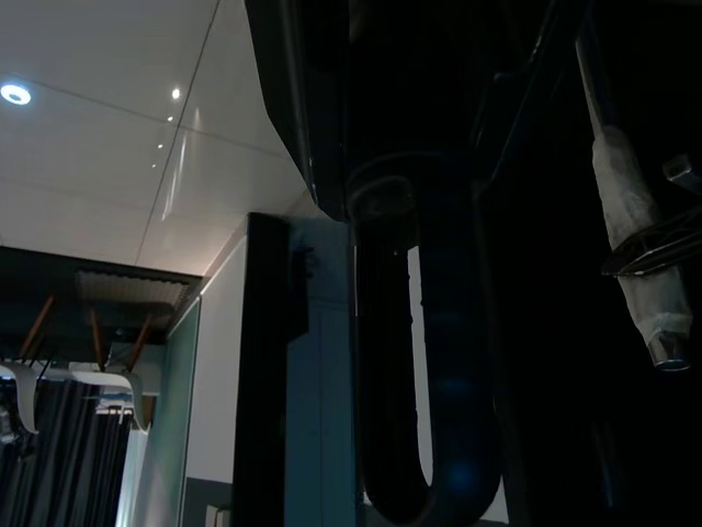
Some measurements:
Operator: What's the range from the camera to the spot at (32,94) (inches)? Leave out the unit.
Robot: 40.9
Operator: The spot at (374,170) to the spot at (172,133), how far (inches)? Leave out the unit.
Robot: 50.1
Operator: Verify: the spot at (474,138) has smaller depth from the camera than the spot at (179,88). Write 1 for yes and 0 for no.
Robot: 1
